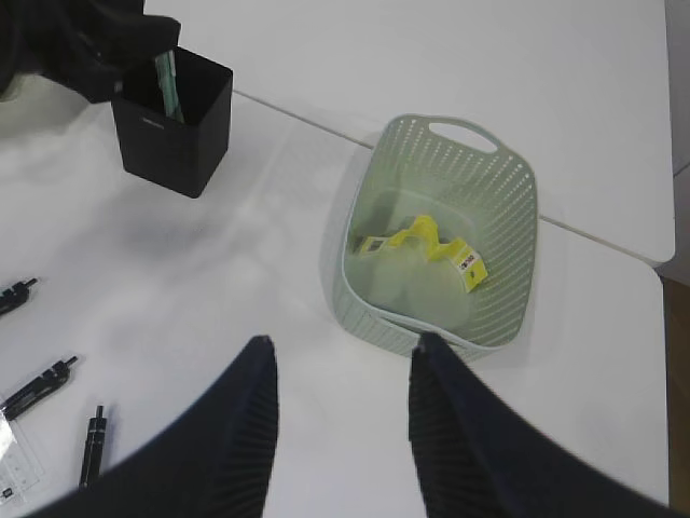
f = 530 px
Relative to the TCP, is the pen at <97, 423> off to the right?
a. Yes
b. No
b
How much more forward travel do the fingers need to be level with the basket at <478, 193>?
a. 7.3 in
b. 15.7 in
b
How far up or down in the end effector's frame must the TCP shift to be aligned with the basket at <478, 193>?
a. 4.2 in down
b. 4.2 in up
a
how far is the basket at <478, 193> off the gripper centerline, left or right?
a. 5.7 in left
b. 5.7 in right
b
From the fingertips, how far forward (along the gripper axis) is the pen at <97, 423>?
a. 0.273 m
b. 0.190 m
b
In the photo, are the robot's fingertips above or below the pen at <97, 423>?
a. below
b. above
b
